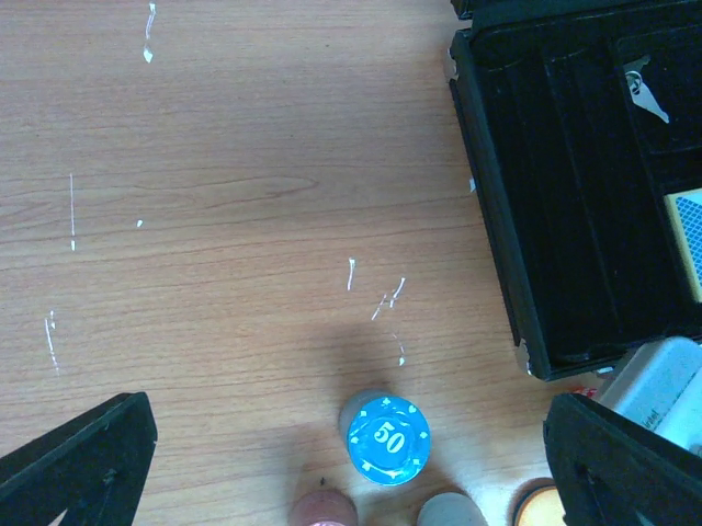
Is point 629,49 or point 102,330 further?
point 629,49

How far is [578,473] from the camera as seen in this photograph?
0.271 feet

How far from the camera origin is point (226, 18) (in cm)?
27.3

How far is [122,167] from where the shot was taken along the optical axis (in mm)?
258

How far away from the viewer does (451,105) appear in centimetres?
27.4

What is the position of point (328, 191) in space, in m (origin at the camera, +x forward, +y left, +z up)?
(0.263, 0.011, 0.045)

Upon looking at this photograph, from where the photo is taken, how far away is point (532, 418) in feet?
0.831

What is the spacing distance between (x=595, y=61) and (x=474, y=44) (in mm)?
85

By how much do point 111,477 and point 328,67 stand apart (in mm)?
257

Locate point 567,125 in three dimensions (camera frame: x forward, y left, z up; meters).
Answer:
(0.269, -0.140, 0.088)

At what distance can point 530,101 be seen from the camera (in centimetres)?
27.0

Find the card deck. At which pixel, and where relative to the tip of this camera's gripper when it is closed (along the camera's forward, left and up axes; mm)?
(686,236), offset (150, -196, 51)

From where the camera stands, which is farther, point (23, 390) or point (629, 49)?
point (629, 49)

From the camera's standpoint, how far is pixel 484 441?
0.250 metres

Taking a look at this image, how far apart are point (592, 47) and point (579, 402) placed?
27.0 centimetres

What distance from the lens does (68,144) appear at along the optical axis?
0.258 meters

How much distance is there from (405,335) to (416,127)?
5.14 inches
